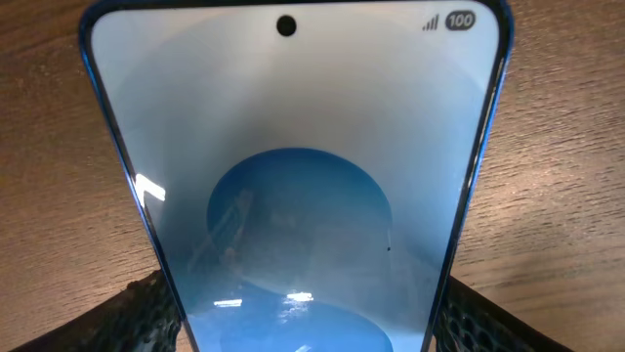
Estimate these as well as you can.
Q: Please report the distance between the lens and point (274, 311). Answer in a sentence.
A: From the lens, point (274, 311) is about 9.2 cm away.
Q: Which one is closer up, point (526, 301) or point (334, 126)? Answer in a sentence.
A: Between point (526, 301) and point (334, 126), the one more in the foreground is point (334, 126).
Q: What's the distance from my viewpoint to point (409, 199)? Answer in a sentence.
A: The camera is separated from point (409, 199) by 7.2 cm.
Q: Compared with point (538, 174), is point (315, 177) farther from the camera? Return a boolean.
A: false
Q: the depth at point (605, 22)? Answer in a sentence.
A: From where the picture was taken, point (605, 22) is about 10.2 cm away.
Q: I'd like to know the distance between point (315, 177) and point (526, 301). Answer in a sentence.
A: The distance of point (315, 177) from point (526, 301) is about 14.2 cm.
